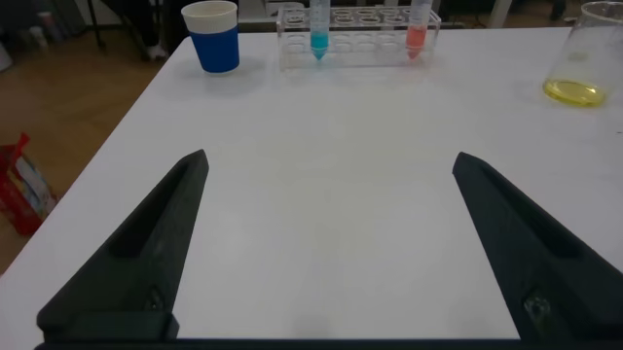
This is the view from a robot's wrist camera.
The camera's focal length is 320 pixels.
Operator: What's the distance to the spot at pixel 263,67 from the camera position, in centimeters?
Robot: Approximately 50.5 centimeters
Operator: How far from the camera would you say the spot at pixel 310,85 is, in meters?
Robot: Approximately 0.460 meters
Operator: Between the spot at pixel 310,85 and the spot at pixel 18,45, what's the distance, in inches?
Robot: Approximately 127.3 inches
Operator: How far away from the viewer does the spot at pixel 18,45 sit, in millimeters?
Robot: Approximately 2511 millimeters
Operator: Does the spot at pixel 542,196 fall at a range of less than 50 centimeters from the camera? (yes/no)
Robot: Yes
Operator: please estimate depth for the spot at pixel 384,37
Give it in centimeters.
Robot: Approximately 56.6 centimeters
